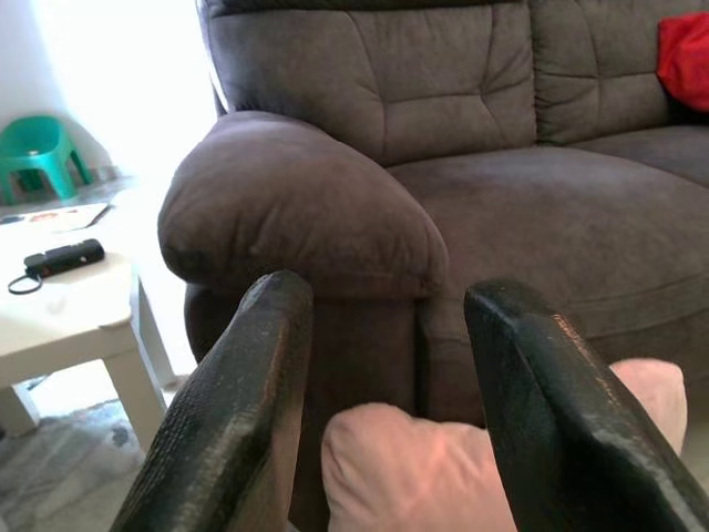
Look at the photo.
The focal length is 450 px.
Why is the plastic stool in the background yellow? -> The plastic stool in the background is green, not yellow.
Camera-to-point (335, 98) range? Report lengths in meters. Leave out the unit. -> 0.862
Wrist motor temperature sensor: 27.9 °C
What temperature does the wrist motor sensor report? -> The wrist motor sensor reports a temperature of 27.9 °C.
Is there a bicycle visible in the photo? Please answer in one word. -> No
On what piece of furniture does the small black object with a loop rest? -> The small black object with a loop rests on the white table.
